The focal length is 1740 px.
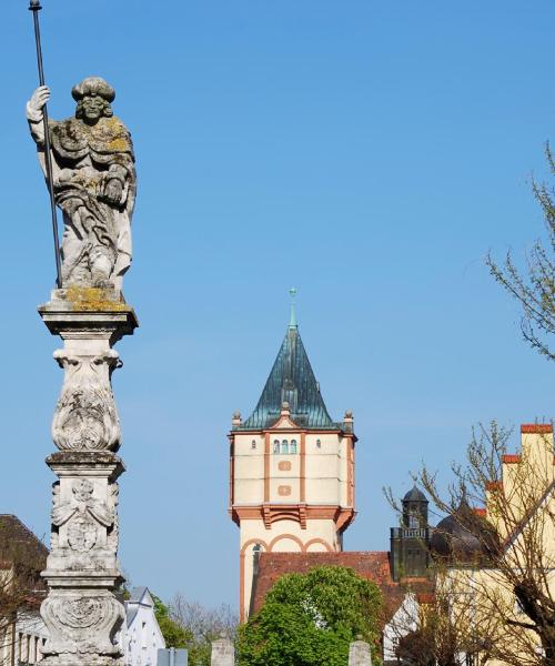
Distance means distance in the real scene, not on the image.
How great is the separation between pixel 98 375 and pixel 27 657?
50.6m

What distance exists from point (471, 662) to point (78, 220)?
22.9 metres

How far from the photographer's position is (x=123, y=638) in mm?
12789

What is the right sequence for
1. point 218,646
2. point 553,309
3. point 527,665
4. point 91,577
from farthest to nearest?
1. point 218,646
2. point 527,665
3. point 553,309
4. point 91,577

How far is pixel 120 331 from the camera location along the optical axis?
13.0m

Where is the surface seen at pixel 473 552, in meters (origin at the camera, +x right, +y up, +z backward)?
(2.78, -3.11, -24.62)

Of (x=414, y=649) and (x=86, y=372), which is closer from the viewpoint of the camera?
(x=86, y=372)

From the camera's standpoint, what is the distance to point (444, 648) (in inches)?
1441

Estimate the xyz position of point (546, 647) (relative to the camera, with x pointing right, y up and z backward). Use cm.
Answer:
(289, -338, -1866)

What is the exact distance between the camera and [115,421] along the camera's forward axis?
42.2ft

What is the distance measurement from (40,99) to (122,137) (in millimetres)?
691

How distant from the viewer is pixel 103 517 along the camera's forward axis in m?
12.5

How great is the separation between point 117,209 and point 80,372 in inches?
52.8

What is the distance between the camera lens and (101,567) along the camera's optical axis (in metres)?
12.3

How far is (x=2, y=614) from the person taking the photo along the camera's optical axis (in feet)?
120

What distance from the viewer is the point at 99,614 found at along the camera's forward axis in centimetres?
1230

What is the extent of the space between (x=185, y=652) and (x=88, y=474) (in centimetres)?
538

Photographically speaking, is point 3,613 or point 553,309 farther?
point 3,613

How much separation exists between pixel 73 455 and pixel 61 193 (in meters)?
2.09

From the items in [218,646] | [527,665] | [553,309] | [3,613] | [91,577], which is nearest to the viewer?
[91,577]

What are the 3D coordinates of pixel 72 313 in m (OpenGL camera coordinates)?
(-1.52, 0.14, -12.88)

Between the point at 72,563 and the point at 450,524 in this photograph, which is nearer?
the point at 72,563

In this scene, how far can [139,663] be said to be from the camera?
73000mm
